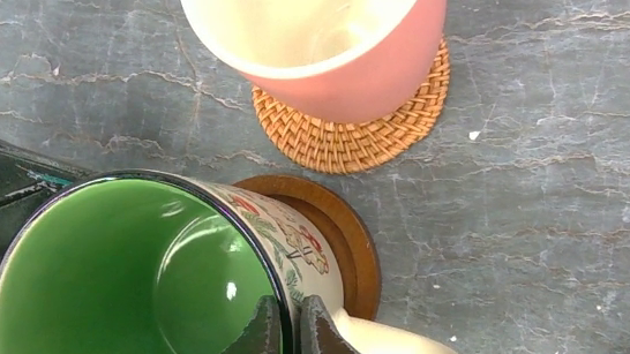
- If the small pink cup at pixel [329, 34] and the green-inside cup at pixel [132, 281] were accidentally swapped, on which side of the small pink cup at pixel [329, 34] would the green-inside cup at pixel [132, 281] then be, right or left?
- right
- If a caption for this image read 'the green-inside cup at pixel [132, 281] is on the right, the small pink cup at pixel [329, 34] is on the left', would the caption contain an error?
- yes
